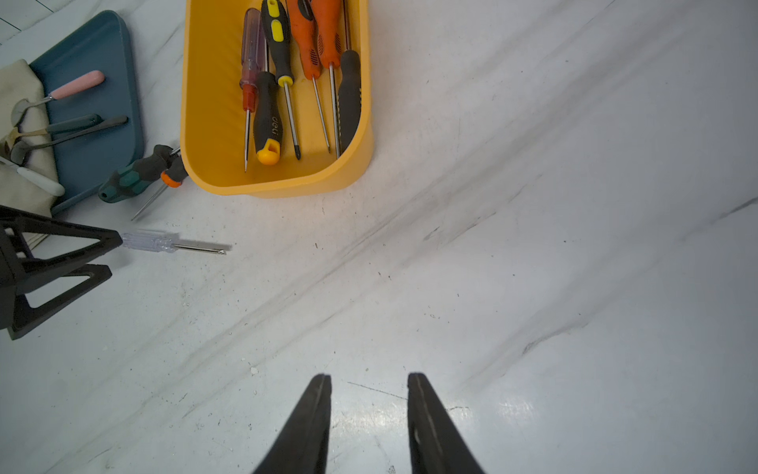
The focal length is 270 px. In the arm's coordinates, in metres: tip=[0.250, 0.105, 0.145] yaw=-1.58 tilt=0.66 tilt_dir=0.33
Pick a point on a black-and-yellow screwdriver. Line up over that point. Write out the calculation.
Black-and-yellow screwdriver: at (277, 32)
Spot straight below the gripper: (409, 326)
Gap right in the picture ≈ -0.120 m
Gap up in the picture ≈ 0.260 m
Picture right, in the arm's axes = (cos(yaw), sin(yaw)) = (cos(-1.58), sin(-1.58)) = (-0.009, -1.000)
Picture up, in the arm's axes = (-sin(yaw), cos(yaw)) = (1.000, -0.009)
Move = gap right · picture right + gap up · picture up = -0.120 · (-0.009, -1.000) + 0.260 · (1.000, -0.009) = (0.261, 0.118) m
New position = tip + move = (0.250, 0.105) + (0.261, 0.118) = (0.511, 0.223) m
Length of the move = √(0.261² + 0.118²) = 0.286 m
Lined up before moving (within 0.02 m)? 0.286 ≥ 0.02, so no
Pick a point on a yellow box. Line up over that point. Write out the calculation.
Yellow box: at (211, 93)
Spot straight below the gripper: (409, 326)
Gap right in the picture ≈ -0.177 m
Gap up in the picture ≈ 0.198 m
Picture right, in the arm's axes = (cos(yaw), sin(yaw)) = (cos(-1.58), sin(-1.58)) = (-0.009, -1.000)
Picture up, in the arm's axes = (-sin(yaw), cos(yaw)) = (1.000, -0.009)
Move = gap right · picture right + gap up · picture up = -0.177 · (-0.009, -1.000) + 0.198 · (1.000, -0.009) = (0.200, 0.175) m
New position = tip + move = (0.250, 0.105) + (0.200, 0.175) = (0.450, 0.280) m
Length of the move = √(0.200² + 0.175²) = 0.266 m
Lined up before moving (within 0.02 m)? 0.266 ≥ 0.02, so no
